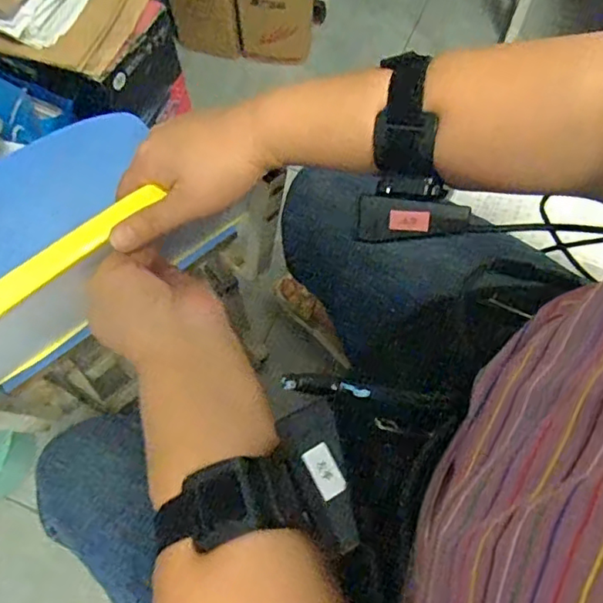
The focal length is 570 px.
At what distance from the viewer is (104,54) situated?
3.066 feet

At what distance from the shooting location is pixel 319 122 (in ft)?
1.092

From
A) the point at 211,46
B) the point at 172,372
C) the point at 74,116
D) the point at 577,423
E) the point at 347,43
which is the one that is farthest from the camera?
the point at 347,43

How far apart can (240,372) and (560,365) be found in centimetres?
17.0

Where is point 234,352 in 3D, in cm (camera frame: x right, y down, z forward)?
(-3.9, 2.9, 33.6)

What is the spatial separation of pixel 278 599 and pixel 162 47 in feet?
3.376

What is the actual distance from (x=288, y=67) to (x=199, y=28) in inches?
9.28

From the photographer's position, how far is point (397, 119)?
319mm

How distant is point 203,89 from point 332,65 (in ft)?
1.268

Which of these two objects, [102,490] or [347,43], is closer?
[102,490]

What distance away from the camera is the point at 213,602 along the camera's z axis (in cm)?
24.7

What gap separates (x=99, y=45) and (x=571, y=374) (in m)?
0.953

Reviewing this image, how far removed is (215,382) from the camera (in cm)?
31.8

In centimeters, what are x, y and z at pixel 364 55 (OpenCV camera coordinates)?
(18.2, -70.9, 160.9)

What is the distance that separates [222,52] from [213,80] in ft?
0.285

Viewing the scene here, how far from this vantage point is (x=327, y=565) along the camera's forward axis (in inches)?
10.40

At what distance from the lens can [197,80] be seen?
1504 millimetres

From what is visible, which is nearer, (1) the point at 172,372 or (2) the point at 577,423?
(2) the point at 577,423

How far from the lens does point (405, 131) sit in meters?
0.321

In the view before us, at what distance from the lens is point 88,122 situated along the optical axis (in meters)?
0.801

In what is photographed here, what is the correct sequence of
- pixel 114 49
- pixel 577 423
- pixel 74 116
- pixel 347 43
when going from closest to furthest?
pixel 577 423 < pixel 114 49 < pixel 74 116 < pixel 347 43

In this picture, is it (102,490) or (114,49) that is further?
(114,49)

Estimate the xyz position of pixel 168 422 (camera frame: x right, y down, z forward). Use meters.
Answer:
(-0.070, 0.063, 0.305)
